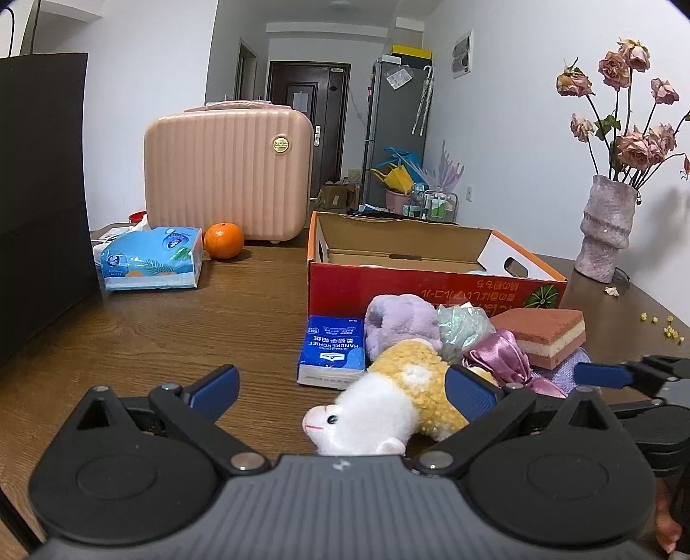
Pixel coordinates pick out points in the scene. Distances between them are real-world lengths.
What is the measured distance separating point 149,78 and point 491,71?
8.763 ft

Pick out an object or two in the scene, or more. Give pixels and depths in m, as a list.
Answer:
- plush toy (392, 398): 0.187 m

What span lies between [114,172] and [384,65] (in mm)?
2715

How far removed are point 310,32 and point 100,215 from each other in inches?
140.31

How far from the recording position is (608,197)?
507mm

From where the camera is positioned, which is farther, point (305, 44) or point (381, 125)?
point (305, 44)

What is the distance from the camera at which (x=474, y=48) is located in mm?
1573

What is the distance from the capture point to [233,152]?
18.47 inches

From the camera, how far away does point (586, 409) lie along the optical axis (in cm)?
7.3

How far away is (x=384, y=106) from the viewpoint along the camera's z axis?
8.706ft

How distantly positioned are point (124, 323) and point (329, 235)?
341 mm

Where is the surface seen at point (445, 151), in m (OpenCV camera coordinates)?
(0.793, -1.059, 2.264)

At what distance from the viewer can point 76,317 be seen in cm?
28.9

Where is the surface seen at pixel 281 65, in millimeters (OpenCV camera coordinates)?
(-886, -3203, 3773)

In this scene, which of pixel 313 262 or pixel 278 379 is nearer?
pixel 278 379

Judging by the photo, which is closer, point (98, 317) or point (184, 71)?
point (98, 317)

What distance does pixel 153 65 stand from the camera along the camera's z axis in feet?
6.34

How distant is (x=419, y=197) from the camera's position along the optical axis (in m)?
2.11
